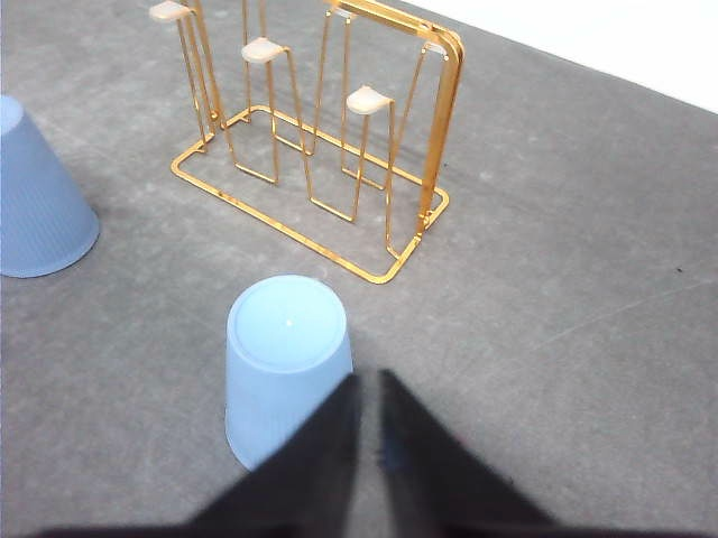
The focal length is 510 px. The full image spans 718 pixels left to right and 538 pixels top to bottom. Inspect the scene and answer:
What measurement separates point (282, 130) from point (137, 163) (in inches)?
5.41

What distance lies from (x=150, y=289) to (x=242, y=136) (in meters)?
0.192

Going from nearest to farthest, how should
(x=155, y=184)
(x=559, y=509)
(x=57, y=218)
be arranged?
(x=559, y=509)
(x=57, y=218)
(x=155, y=184)

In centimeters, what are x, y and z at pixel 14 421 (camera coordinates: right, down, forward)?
(-21.4, 9.3, 30.6)

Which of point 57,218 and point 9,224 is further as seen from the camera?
point 57,218

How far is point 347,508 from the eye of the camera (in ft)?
0.318

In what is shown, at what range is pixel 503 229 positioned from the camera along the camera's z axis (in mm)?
446

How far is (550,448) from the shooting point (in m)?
0.325

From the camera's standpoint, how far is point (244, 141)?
490 millimetres

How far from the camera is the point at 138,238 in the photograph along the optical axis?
40.5 cm

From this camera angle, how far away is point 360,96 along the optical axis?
30.8 cm

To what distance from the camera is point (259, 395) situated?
0.240 meters

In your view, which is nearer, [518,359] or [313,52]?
[518,359]

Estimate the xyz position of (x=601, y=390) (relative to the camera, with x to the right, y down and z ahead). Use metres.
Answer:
(0.162, 0.086, 0.354)

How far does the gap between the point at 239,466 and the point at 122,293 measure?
15.9 centimetres

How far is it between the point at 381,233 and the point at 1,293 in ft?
0.933

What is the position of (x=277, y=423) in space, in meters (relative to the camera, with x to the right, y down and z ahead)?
(-0.045, 0.078, 0.254)

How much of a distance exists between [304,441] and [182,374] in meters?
0.273

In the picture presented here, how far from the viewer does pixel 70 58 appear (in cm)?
55.3

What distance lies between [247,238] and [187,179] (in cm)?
8.7

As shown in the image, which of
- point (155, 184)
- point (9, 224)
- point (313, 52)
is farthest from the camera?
point (313, 52)

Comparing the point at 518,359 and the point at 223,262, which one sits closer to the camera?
the point at 518,359

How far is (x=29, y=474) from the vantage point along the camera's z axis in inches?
11.34
